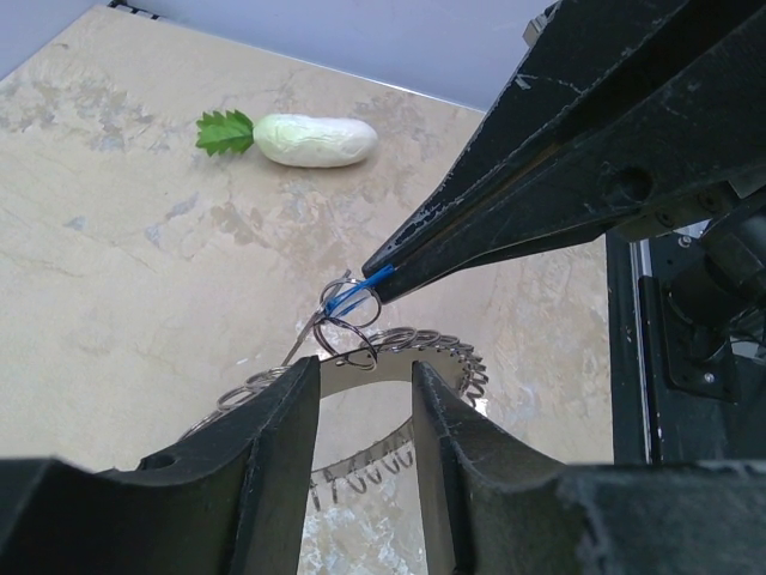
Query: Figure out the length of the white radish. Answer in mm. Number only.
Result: 127
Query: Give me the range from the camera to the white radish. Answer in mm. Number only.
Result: 475
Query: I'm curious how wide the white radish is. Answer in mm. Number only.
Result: 50
